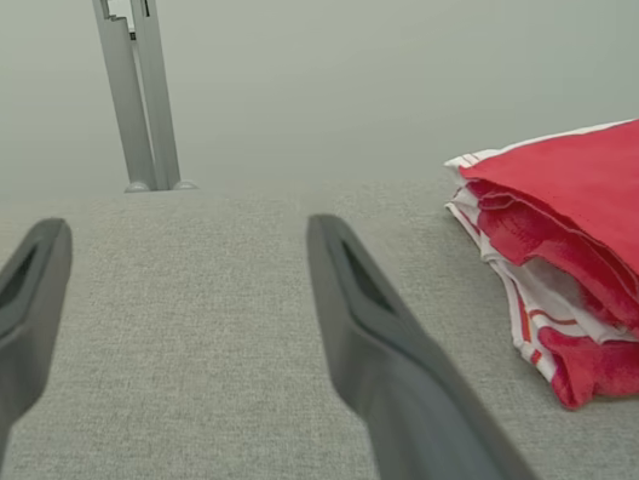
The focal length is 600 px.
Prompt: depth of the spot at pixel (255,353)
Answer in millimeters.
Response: approx. 311 millimeters

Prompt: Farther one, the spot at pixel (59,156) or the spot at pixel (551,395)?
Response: the spot at pixel (59,156)

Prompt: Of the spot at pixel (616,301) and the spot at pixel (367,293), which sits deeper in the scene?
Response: the spot at pixel (616,301)

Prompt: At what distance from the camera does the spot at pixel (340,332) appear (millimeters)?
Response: approx. 93 millimeters

